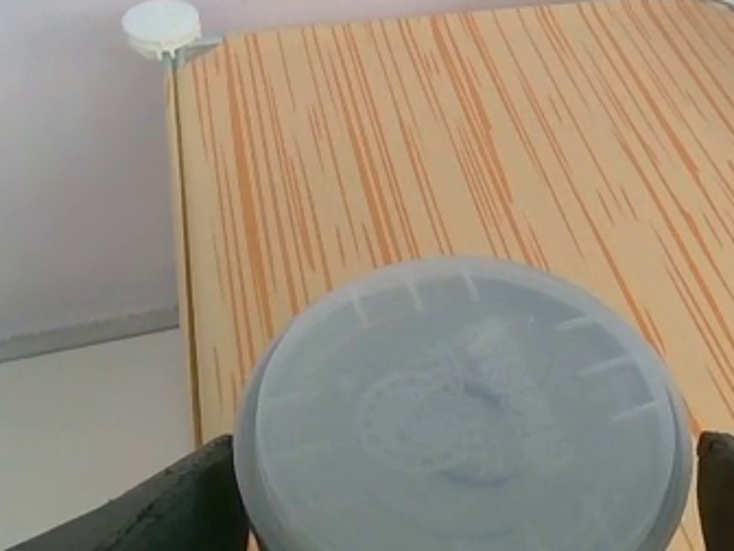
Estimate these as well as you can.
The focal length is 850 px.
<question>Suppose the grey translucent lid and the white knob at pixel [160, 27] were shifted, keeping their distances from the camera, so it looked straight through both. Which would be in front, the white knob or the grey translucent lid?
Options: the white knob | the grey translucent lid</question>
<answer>the grey translucent lid</answer>
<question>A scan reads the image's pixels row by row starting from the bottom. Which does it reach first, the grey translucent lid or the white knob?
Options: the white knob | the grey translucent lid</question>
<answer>the grey translucent lid</answer>
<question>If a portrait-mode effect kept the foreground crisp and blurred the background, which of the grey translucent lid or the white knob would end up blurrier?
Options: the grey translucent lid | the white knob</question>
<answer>the white knob</answer>
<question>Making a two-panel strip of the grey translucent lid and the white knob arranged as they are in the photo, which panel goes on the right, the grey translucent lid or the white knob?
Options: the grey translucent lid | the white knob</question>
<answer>the grey translucent lid</answer>
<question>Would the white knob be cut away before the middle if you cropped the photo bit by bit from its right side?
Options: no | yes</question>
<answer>no</answer>
